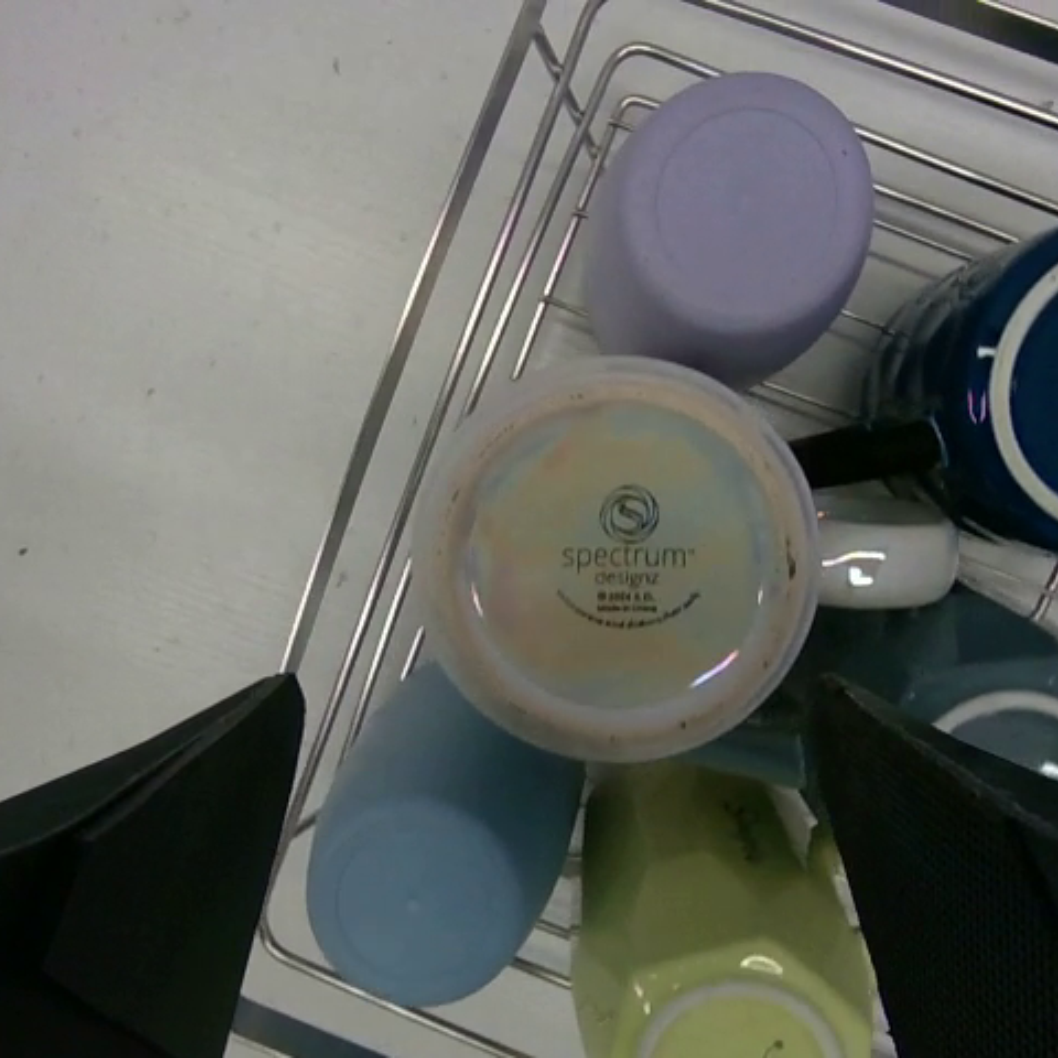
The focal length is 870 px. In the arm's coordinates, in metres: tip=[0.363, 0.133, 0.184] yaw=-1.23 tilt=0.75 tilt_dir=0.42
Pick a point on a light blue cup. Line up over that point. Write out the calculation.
Light blue cup: pixel (444, 825)
Spot straight below the gripper: (556, 609)
Offset right in the picture ~ -0.026 m
Offset up in the picture ~ -0.053 m
Picture right, in the arm's axes = (cos(yaw), sin(yaw)) = (cos(-1.23), sin(-1.23)) = (0.334, -0.942)
Picture up, in the arm's axes = (-sin(yaw), cos(yaw)) = (0.942, 0.334)
Move = offset right * picture right + offset up * picture up = -0.026 * (0.334, -0.942) + (-0.053) * (0.942, 0.334) = (-0.059, 0.007) m
New position = tip + move = (0.363, 0.133) + (-0.059, 0.007) = (0.304, 0.140) m
Distance to move = sqrt((-0.059)**2 + 0.007**2) = 0.059 m
Lined up already (within 0.02 m)? 0.059 >= 0.02, so no
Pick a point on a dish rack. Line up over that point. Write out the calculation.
Dish rack: pixel (944, 208)
Spot straight below the gripper: (556, 609)
Offset right in the picture ~ 0.125 m
Offset up in the picture ~ 0.115 m
Picture right, in the arm's axes = (cos(yaw), sin(yaw)) = (cos(-1.23), sin(-1.23)) = (0.334, -0.942)
Picture up, in the arm's axes = (-sin(yaw), cos(yaw)) = (0.942, 0.334)
Move = offset right * picture right + offset up * picture up = 0.125 * (0.334, -0.942) + 0.115 * (0.942, 0.334) = (0.150, -0.079) m
New position = tip + move = (0.363, 0.133) + (0.150, -0.079) = (0.513, 0.054) m
Distance to move = sqrt(0.150**2 + (-0.079)**2) = 0.170 m
Lined up already (within 0.02 m)? 0.170 >= 0.02, so no
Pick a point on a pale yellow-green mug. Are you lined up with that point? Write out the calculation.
Pale yellow-green mug: pixel (719, 946)
Spot straight below the gripper: (556, 609)
Offset right in the picture ~ 0.038 m
Offset up in the picture ~ -0.079 m
Picture right, in the arm's axes = (cos(yaw), sin(yaw)) = (cos(-1.23), sin(-1.23)) = (0.334, -0.942)
Picture up, in the arm's axes = (-sin(yaw), cos(yaw)) = (0.942, 0.334)
Move = offset right * picture right + offset up * picture up = 0.038 * (0.334, -0.942) + (-0.079) * (0.942, 0.334) = (-0.062, -0.062) m
New position = tip + move = (0.363, 0.133) + (-0.062, -0.062) = (0.301, 0.071) m
Distance to move = sqrt((-0.062)**2 + (-0.062)**2) = 0.088 m
Lined up (within 0.02 m)? 0.088 >= 0.02, so no
